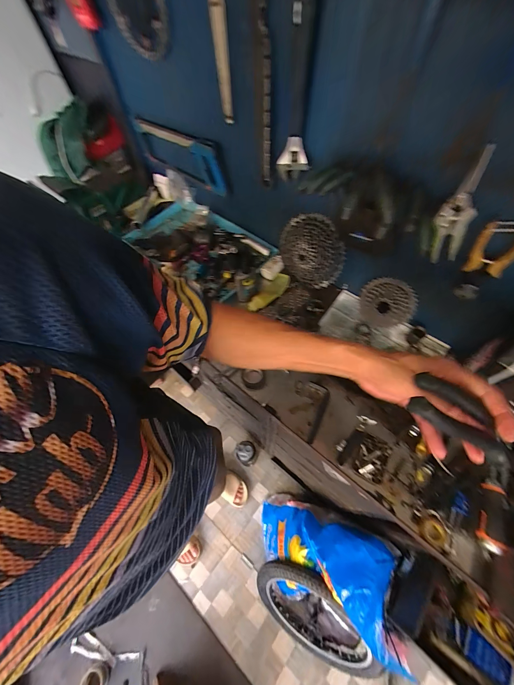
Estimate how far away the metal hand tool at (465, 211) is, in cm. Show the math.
Edges: (492, 143), (432, 262)
Real span parallel to the image plane ≈ 22.1 cm
Apparent span = √((492 − 432)² + (262 − 143)²) = 133 px
Focal length ≈ 260 px
Distance = focal length × real span ÷ apparent span = 260 × 22.1 ÷ 133 = 43.2 cm
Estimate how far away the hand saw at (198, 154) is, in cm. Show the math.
Edges: (133, 119), (226, 194)
Real span parallel to the image plane ≈ 37.3 cm
Apparent span = √((226 − 133)² + (194 − 119)²) = 119 px
Distance = focal length × real span ÷ apparent span = 260 × 37.3 ÷ 119 = 81.5 cm
